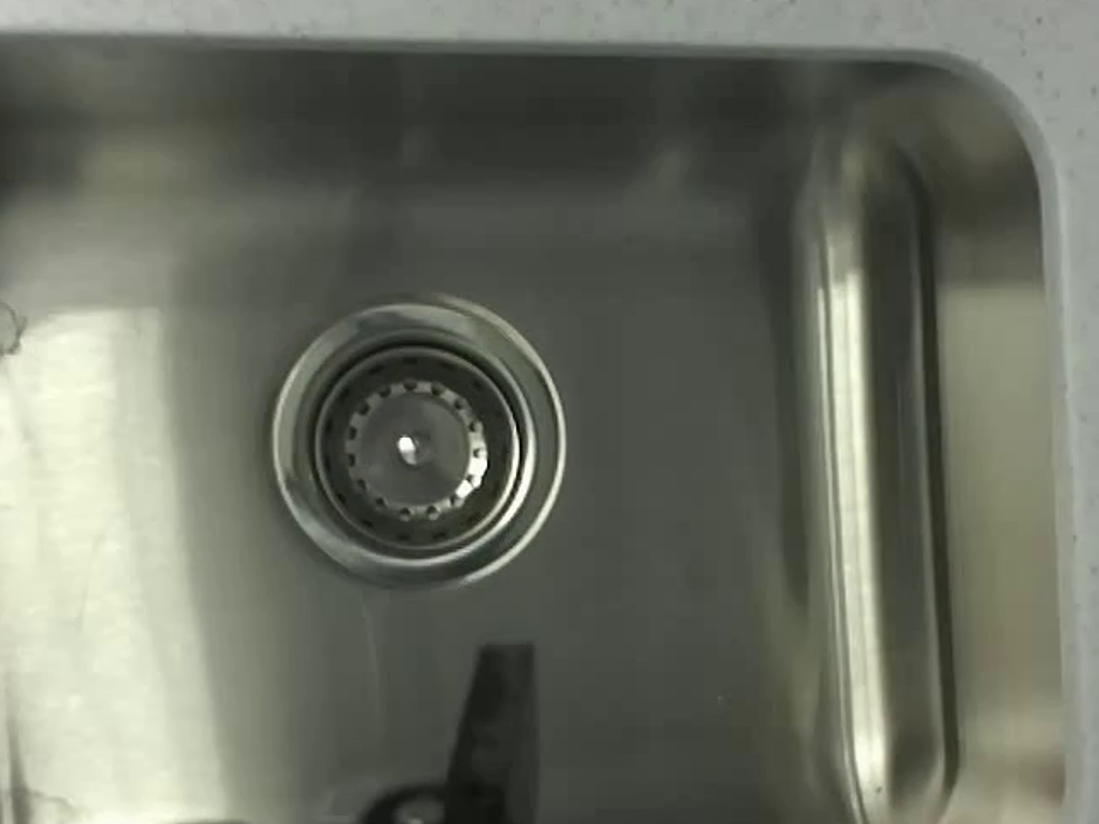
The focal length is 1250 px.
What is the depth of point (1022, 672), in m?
0.444
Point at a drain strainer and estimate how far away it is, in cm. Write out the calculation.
Location: (421, 412)
Edge pixels: (274, 441), (561, 441)
Size in pixels = 561 - 274 = 287 px
True size ~ 11.5 cm
Distance = focal length * true size / size in pixels = 1250 * 11.5 / 287 = 50.1 cm
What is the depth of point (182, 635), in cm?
48.6
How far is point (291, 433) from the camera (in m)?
0.497
